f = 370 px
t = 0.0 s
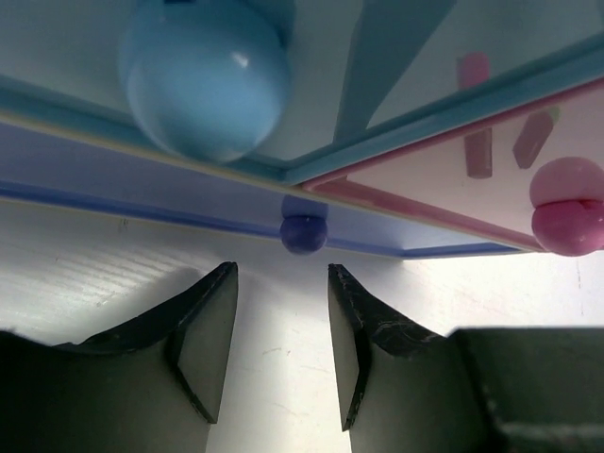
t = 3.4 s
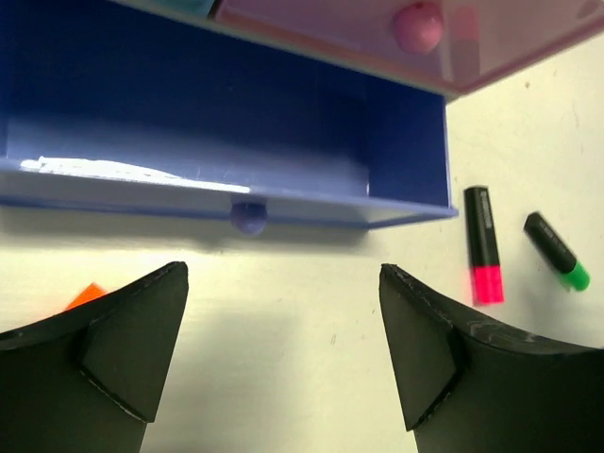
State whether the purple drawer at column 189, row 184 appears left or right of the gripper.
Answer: left
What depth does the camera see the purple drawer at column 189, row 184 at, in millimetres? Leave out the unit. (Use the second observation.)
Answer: 142
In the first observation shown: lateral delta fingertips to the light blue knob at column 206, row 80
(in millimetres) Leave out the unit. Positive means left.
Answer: 4
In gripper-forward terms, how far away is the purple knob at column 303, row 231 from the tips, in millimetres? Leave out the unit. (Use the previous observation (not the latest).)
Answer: 11
